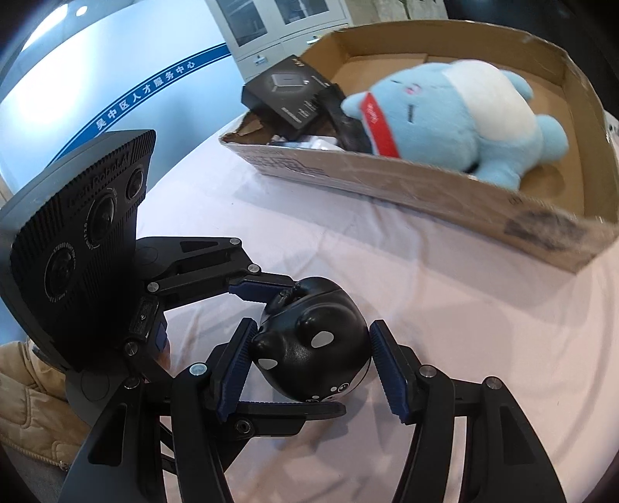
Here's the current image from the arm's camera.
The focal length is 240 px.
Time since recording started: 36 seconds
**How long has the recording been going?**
The recording has been going for 36 seconds.

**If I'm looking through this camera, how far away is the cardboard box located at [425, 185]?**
Around 14.8 centimeters

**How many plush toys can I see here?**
Just one.

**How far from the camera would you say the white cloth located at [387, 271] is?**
Around 17.9 centimeters

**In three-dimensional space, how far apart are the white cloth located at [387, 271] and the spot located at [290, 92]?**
Around 24.5 centimeters

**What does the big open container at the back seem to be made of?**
It seems to be made of brown cardboard.

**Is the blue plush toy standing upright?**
No, the blue plush toy is lying down.

